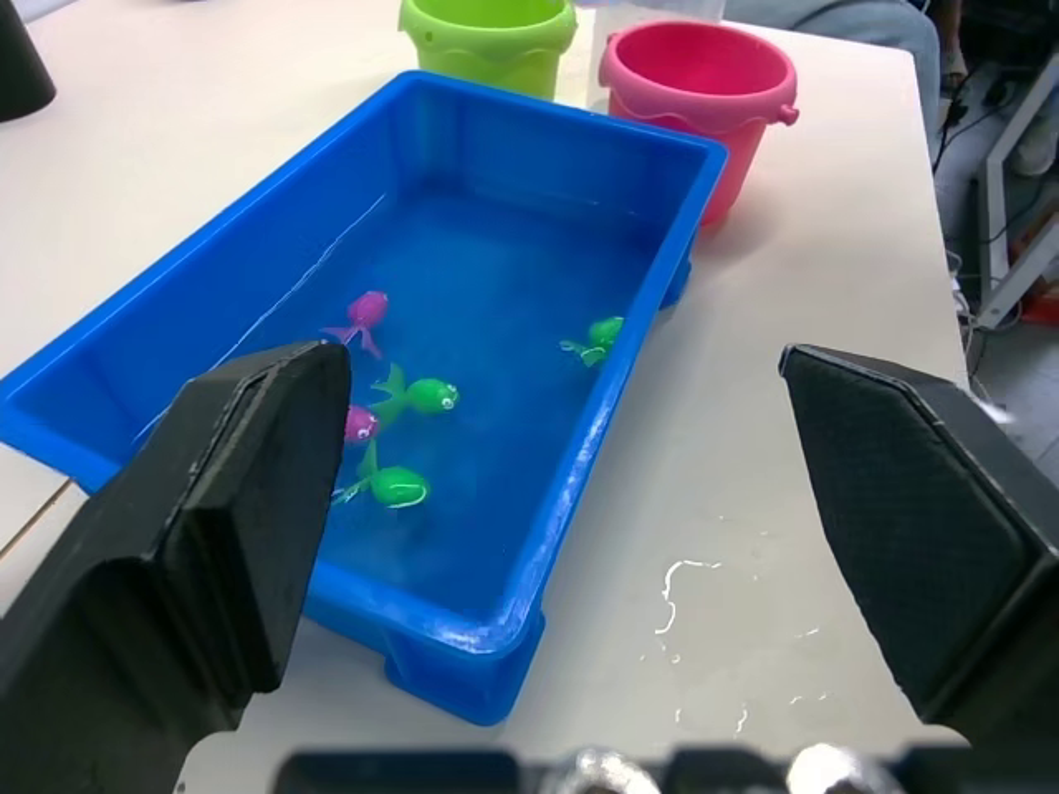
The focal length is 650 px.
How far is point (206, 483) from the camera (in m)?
0.058
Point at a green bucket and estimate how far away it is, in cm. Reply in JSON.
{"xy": [493, 42], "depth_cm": 40.2}
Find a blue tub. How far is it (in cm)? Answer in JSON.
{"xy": [439, 153], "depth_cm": 40.2}
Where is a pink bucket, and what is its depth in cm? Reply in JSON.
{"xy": [712, 81], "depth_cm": 44.0}
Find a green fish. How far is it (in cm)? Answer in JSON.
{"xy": [394, 487], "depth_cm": 25.3}
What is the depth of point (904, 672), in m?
0.072
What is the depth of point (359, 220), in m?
0.379
